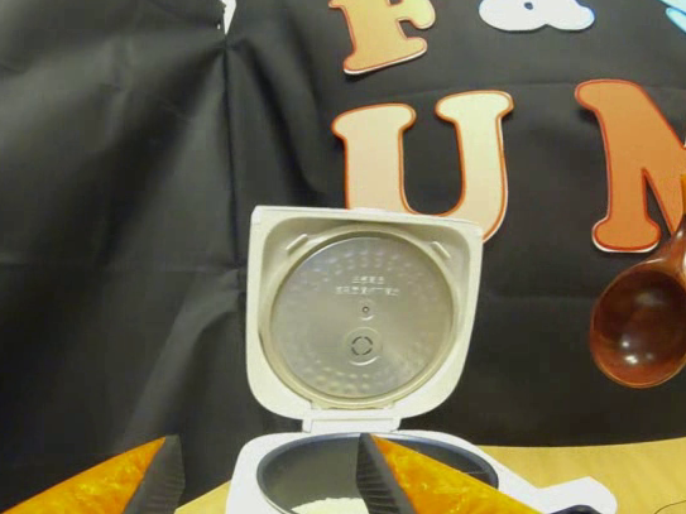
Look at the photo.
Note to self: check how much farther the spot at (450, 67) is from the camera than the spot at (37, 140). In mm, please. No need to be exact. Tell me briefly.
201 mm farther.
Compute the norm of the vector from the spot at (123, 250) to the spot at (526, 224). In mm, please. No need to be exact. Answer in a sentence.
I get 726 mm.
In this picture, how far from the camera is the spot at (123, 250)? In mm, please. No need to be exact. Tell me briefly.
681 mm, roughly.
Depth of the spot at (106, 328) from the viewer? In mm, please. No need to be exact. Answer in a sentence.
The spot at (106, 328) sits about 624 mm away.
